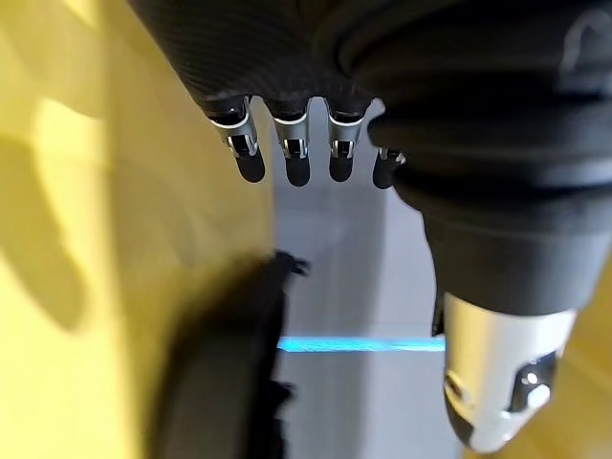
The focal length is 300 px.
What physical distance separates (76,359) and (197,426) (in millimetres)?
81

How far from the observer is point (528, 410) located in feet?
0.250

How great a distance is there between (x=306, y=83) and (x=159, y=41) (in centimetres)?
3.8

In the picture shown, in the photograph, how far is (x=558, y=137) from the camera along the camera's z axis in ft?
0.143

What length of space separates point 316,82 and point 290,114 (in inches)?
2.88

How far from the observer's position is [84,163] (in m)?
0.126

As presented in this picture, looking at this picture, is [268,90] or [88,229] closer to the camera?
[268,90]

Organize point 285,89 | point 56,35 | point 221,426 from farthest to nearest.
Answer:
1. point 221,426
2. point 56,35
3. point 285,89

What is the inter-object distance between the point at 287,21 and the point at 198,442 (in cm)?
20.1

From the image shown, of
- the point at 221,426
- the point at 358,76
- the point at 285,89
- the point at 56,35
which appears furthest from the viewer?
the point at 221,426

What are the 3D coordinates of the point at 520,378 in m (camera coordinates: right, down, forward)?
(0.049, 0.031, 0.071)

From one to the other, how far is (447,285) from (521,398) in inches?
1.37

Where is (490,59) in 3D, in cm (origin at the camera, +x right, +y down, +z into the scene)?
(2.6, -2.7, 4.4)

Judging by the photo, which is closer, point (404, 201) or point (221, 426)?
point (404, 201)

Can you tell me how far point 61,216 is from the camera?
0.390 ft

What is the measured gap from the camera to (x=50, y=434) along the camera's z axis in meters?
0.119

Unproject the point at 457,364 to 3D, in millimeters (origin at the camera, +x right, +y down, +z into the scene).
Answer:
(38, 31, 79)

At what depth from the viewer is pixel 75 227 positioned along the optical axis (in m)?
0.125

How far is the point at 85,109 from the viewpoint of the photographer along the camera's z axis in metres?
0.125

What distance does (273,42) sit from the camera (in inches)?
2.66

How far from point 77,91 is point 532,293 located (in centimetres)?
16.7

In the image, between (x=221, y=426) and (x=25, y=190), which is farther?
(x=221, y=426)

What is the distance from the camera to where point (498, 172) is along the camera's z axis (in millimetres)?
52
